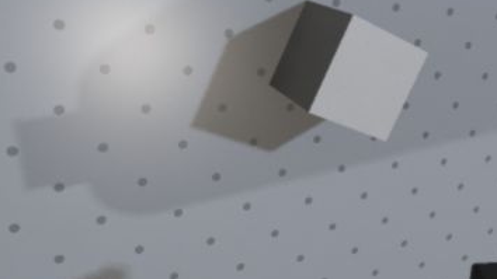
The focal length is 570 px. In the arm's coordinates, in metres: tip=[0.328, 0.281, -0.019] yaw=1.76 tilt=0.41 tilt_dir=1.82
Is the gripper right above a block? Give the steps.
Block: pixel (347, 70)
Where the gripper would land: (173, 175)
Gap right in the picture: about 0.040 m
Gap up in the picture: about 0.034 m
Picture right, in the arm's axes = (cos(yaw), sin(yaw)) = (cos(1.76), sin(1.76)) = (-0.188, 0.982)
Picture up, in the arm's axes = (-sin(yaw), cos(yaw)) = (-0.982, -0.188)
Move = gap right * picture right + gap up * picture up = 0.040 * (-0.188, 0.982) + 0.034 * (-0.982, -0.188) = (-0.041, 0.033) m
New position = tip + move = (0.328, 0.281) + (-0.041, 0.033) = (0.287, 0.314) m
Distance to move = sqrt((-0.041)^2 + 0.033^2) = 0.053 m
Lined up (within 0.02 m)? 0.053 >= 0.02, so no
